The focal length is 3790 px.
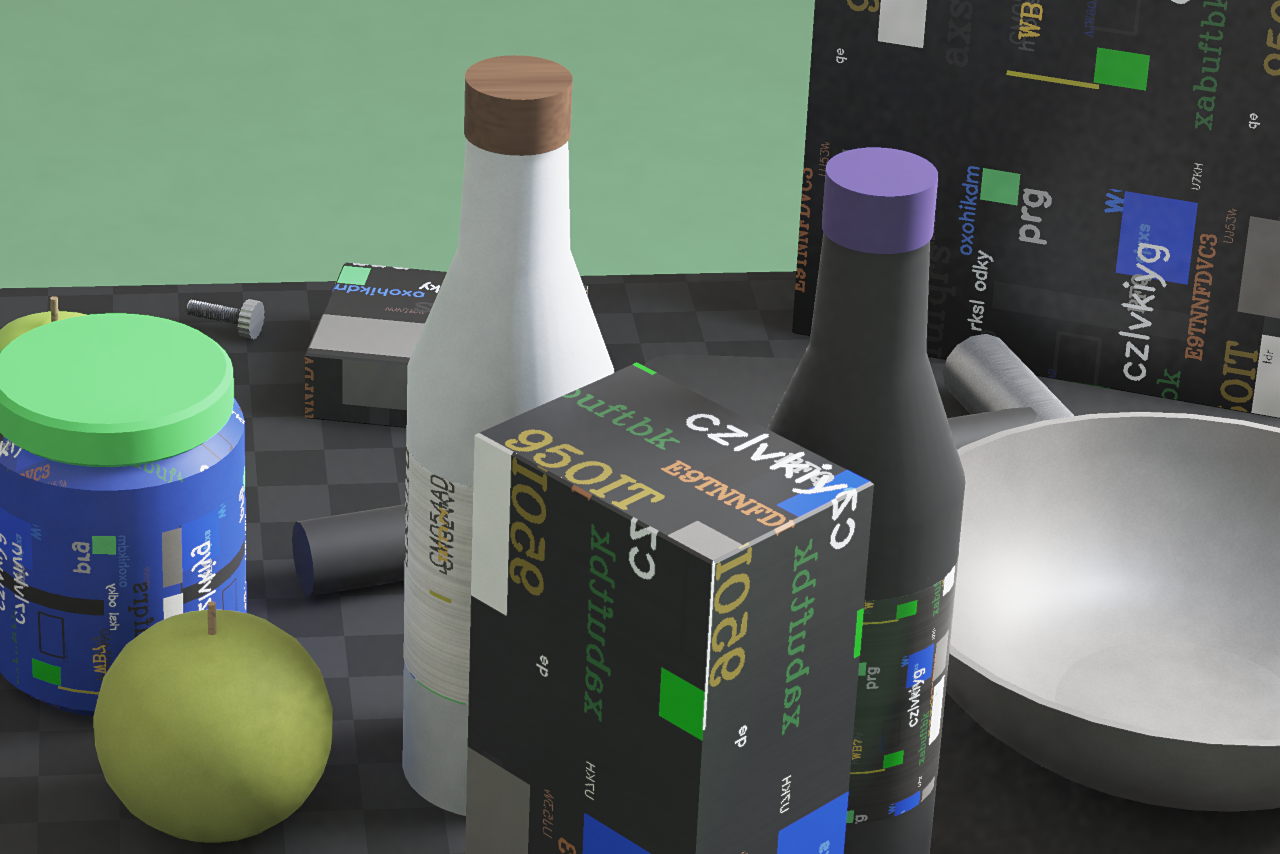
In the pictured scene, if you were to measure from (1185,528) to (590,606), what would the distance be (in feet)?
1.09

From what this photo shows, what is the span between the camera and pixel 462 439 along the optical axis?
108.0 centimetres

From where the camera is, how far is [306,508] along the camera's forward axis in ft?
4.25

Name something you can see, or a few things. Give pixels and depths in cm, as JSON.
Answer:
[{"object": "jar", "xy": [113, 494], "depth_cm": 113.5}]

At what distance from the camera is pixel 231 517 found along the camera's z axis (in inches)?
46.00

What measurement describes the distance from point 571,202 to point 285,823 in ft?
7.65

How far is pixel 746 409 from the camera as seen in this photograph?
136.9 centimetres

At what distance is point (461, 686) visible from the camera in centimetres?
112.0

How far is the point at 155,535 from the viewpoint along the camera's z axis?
114.6 cm

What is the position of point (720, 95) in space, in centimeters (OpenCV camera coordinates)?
(7.8, -32.0, 366.0)

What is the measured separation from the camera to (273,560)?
126.6 centimetres

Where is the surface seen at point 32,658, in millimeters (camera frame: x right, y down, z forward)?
(-188, 72, 1171)

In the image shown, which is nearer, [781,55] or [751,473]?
[751,473]

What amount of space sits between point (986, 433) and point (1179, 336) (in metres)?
0.10

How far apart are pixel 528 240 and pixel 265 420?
1.007ft

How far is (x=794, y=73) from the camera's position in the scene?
3.71 metres

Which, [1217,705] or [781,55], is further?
[781,55]

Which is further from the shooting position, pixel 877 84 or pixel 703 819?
pixel 877 84
